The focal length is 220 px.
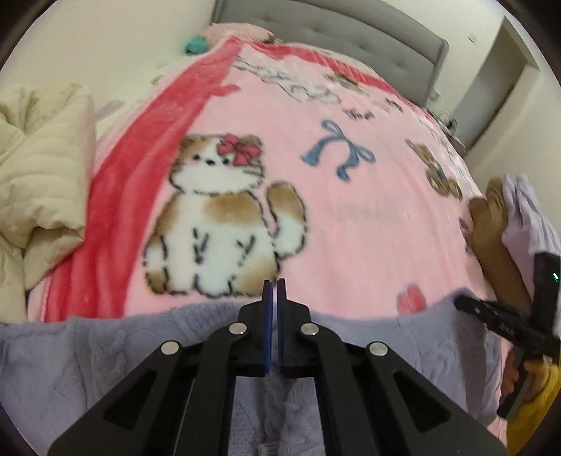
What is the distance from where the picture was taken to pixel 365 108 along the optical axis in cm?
55.4

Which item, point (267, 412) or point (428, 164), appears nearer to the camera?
point (267, 412)

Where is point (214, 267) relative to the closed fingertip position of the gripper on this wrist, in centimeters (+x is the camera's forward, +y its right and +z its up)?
(6.8, -6.0, 0.5)

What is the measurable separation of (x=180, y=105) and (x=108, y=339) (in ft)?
1.29

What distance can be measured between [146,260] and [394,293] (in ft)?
0.94

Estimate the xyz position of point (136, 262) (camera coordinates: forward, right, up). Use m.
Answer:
(0.181, -0.141, -0.026)

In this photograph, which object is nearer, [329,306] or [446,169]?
[329,306]

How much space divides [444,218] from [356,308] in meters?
0.32

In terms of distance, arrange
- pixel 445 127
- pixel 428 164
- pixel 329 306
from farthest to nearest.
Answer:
1. pixel 445 127
2. pixel 428 164
3. pixel 329 306

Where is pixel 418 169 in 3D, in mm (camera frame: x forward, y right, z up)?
(423, 337, 160)

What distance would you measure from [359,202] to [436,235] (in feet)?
0.60

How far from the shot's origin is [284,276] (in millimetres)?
214

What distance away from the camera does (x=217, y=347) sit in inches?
2.52

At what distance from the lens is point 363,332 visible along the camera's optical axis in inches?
6.70

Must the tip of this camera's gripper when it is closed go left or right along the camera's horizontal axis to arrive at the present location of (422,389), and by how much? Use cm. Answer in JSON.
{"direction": "right", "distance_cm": 4.5}

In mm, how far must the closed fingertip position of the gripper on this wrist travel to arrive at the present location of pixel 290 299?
80

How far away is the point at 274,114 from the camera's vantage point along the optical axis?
14.77 inches

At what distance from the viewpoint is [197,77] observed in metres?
0.41

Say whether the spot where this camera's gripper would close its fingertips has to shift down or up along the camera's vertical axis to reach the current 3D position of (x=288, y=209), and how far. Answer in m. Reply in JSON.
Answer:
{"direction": "up", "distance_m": 0.067}

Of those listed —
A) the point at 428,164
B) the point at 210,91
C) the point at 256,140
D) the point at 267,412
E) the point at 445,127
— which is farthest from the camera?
the point at 445,127

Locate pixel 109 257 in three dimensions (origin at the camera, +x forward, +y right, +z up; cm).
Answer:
(16.7, -16.9, -2.2)

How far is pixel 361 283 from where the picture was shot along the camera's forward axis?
0.23m

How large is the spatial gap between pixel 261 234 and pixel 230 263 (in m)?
0.05

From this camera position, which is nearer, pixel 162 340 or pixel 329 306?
pixel 162 340

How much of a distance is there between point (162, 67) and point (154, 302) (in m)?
0.92

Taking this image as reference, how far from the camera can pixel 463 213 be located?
398 millimetres

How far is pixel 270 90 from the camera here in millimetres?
447
